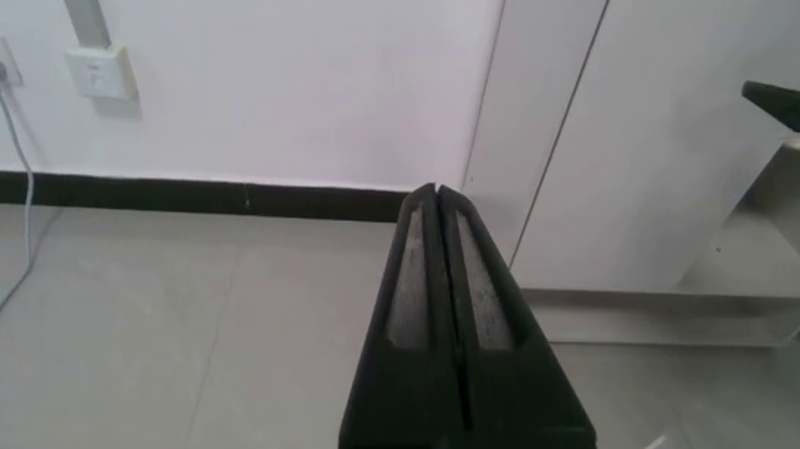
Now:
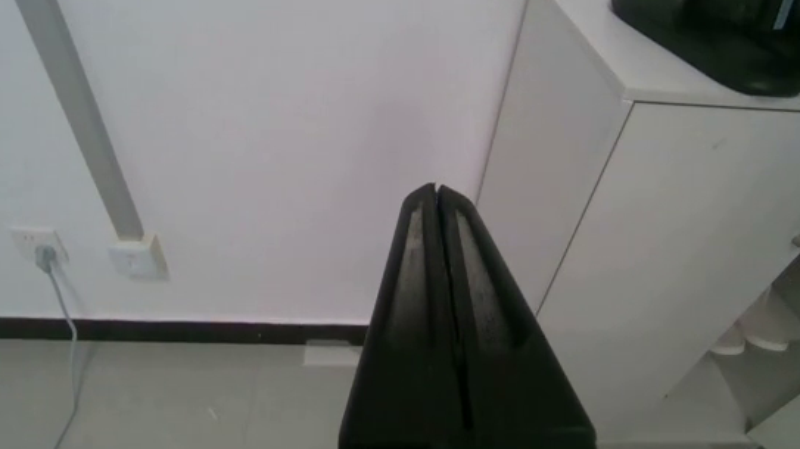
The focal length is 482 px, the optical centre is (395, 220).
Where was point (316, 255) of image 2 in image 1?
[311, 81]
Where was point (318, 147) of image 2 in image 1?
out of view
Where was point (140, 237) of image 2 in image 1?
[106, 45]
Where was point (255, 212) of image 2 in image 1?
[241, 11]
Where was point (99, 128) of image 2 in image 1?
out of view
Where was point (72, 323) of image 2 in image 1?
[30, 179]
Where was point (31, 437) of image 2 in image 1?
out of view
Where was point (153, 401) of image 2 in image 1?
[121, 264]
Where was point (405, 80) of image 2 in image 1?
out of view
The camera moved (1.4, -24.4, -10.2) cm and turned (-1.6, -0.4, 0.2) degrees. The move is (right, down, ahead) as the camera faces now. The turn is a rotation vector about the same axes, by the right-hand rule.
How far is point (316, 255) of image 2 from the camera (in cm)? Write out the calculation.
Match in image 1: (311, 81)
Lens distortion: small
Without the rotation = (311, 81) rotated by (1.6, 0.4, -0.2) degrees = (313, 67)
Shift in y = 67 - 255 = -188 px
Pixels from centre = 67 - 220 = -153 px
Depth = (focal length * move down - pixels from centre * move ahead) / shift = (482 * (-24.4) - (-153) * (-10.2)) / (-188) = (-11760.8 - 1560.6) / (-188) = -13321.4 / (-188) = 70.9 cm
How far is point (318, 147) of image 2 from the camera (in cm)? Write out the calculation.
Match in image 1: out of view, so can't triangulate
Estimated depth ≈ 58.4 cm
